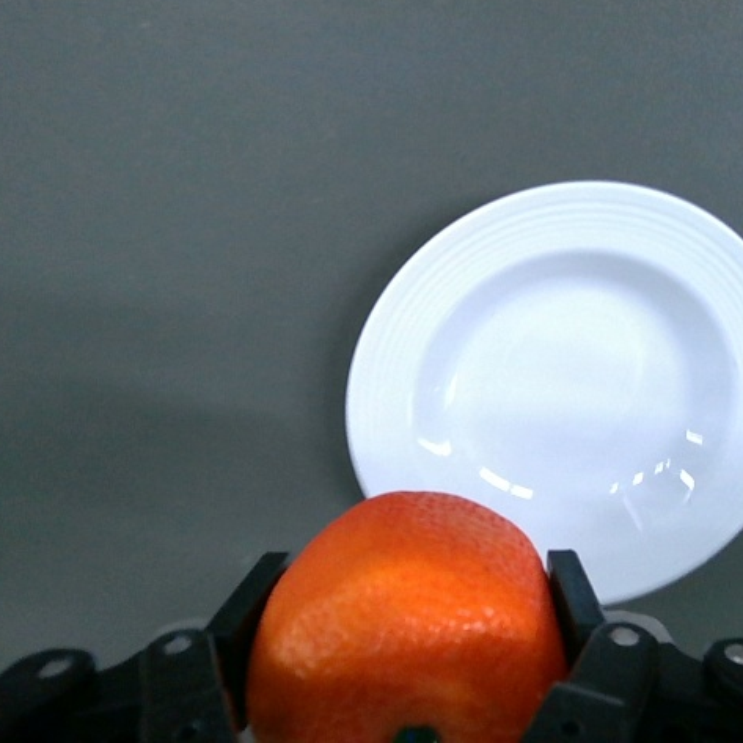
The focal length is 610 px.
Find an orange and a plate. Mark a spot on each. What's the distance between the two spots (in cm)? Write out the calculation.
Orange: at (412, 621), depth ≈ 11.0 cm
Plate: at (575, 365), depth ≈ 31.4 cm
Gap in the image plane ≈ 8.4 cm
Depth gap = 31.4 − 11.0 = 20.4 cm
Distance = √(gap in the image plane² + depth gap²) = √(8.4² + 20.4²) = 22.1 cm
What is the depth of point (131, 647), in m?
0.37
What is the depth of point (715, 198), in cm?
29.9
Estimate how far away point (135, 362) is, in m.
0.31
